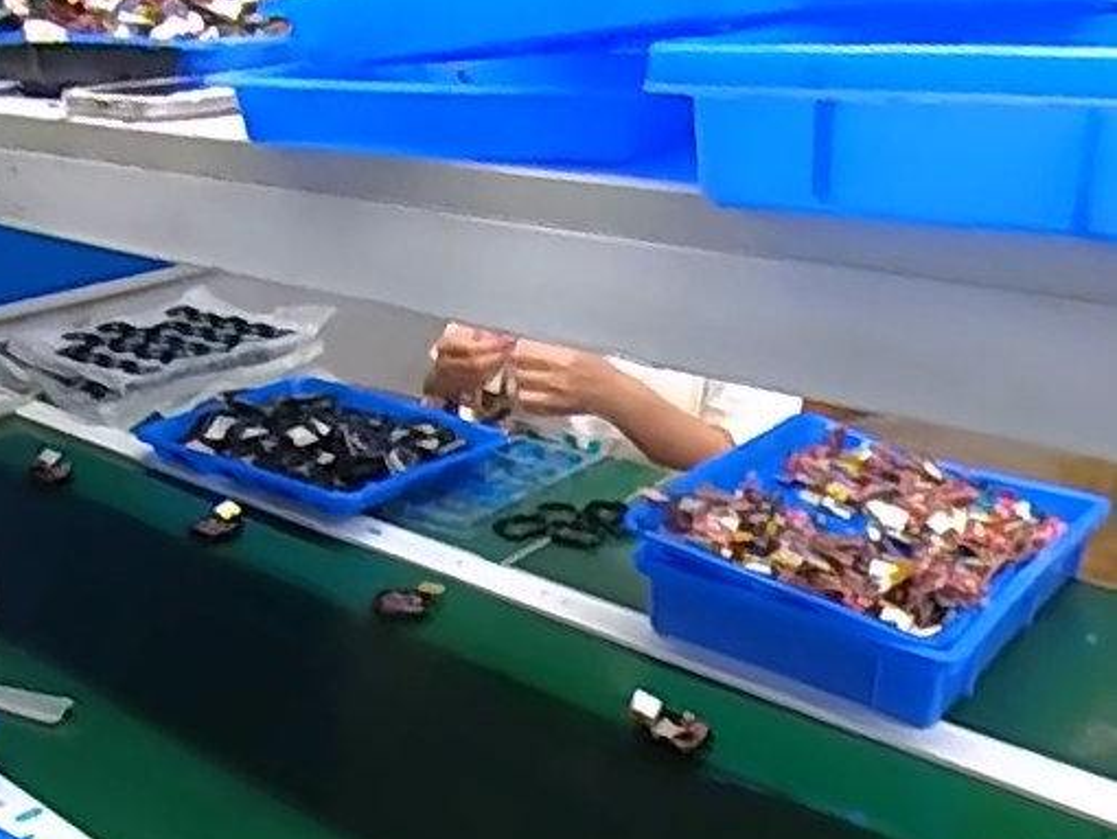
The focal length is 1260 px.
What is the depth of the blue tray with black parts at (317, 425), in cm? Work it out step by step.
Endpoints: (136, 430), (506, 439)
True size ≈ 38.9 cm
Size in the image = √((506 - 136)² + (439 - 430)²) = 370 px
Depth = focal length × true size / size in the image = 1260 × 38.9 / 370 = 132.5 cm
